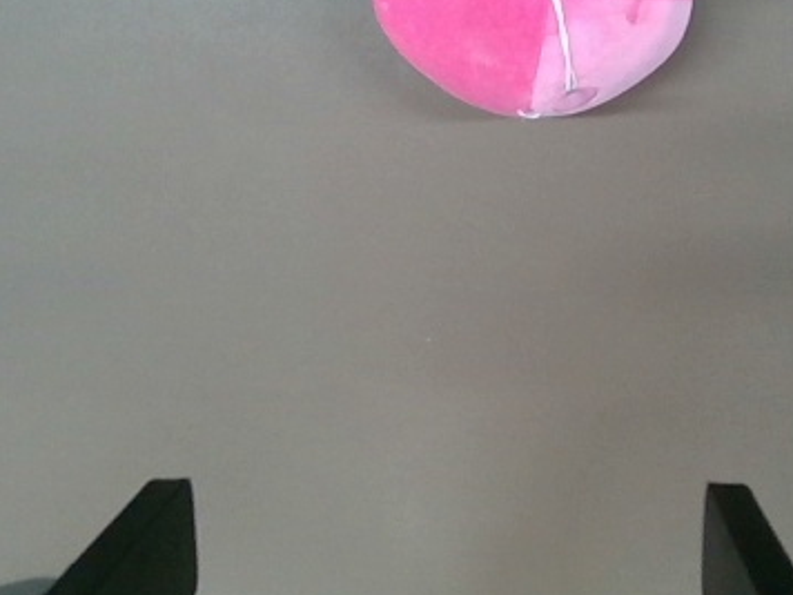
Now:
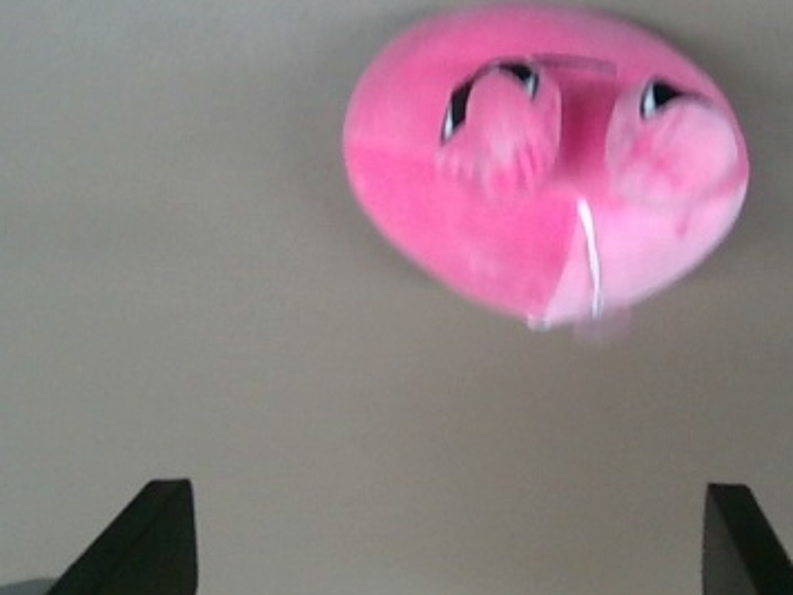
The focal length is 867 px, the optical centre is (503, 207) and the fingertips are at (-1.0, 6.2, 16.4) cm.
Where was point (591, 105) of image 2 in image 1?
out of view
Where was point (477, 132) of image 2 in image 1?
out of view
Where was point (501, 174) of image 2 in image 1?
out of view
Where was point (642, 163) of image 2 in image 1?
out of view
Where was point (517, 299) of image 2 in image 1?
[509, 91]
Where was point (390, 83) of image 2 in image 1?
out of view
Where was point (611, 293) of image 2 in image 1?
[581, 73]
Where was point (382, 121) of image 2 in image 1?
out of view
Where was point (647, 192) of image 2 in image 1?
out of view
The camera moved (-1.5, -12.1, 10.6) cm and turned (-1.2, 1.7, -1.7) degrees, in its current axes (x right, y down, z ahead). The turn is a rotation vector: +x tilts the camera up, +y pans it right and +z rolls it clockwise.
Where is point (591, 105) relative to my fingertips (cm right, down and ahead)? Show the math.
In image 1: out of view, so can't triangulate
Estimated depth ≈ 33.7 cm
Right of the camera = (x − centre x) × depth ÷ focal length = (591 − 503) × 33.7 ÷ 867 = 3.4 cm
Down from the camera = (y − centre y) × depth ÷ focal length = (105 − 207) × 33.7 ÷ 867 = -4.0 cm
Offset = (right, down, depth) − fingertips = (3.4, -4.0, 33.7) − (-1.0, 6.2, 16.4) = (4.4, -10.2, 17.3) cm
If I closed now, would that point be between the fingertips? no
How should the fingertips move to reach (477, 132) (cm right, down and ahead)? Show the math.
In image 1: out of view, so can't triangulate
Estimated depth ≈ 29.8 cm
Right of the camera = (x − centre x) × depth ÷ focal length = (477 − 503) × 29.8 ÷ 867 = -0.9 cm
Down from the camera = (y − centre y) × depth ÷ focal length = (132 − 207) × 29.8 ÷ 867 = -2.6 cm
Offset = (right, down, depth) − fingertips = (-0.9, -2.6, 29.8) − (-1.0, 6.2, 16.4) = (0.1, -8.8, 13.4) cm
If I closed now, would that point be between the fingertips? no
